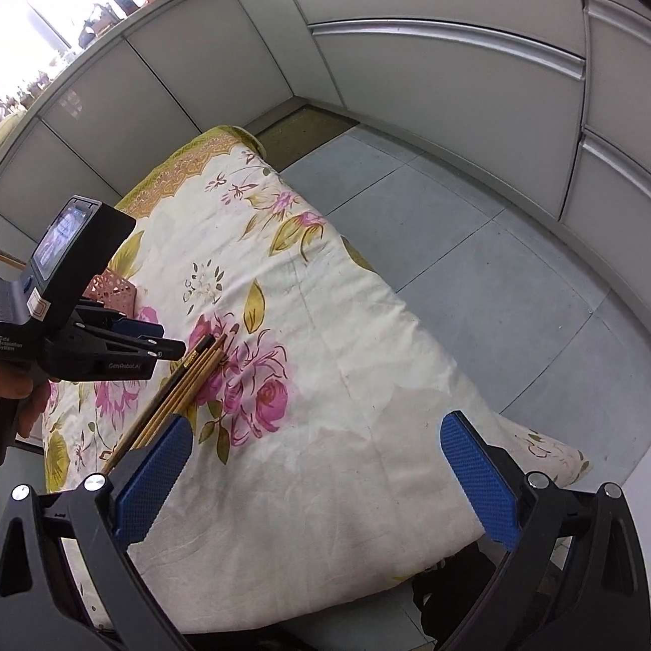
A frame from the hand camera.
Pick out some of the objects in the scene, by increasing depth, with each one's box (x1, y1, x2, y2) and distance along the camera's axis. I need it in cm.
- floral tablecloth: [44, 127, 589, 632], 19.5 cm
- wooden chopstick: [137, 350, 224, 447], 26.1 cm
- wooden chopstick: [132, 335, 226, 448], 26.7 cm
- wooden chopstick: [101, 335, 215, 474], 27.5 cm
- brown floor mat: [256, 106, 359, 172], 99.5 cm

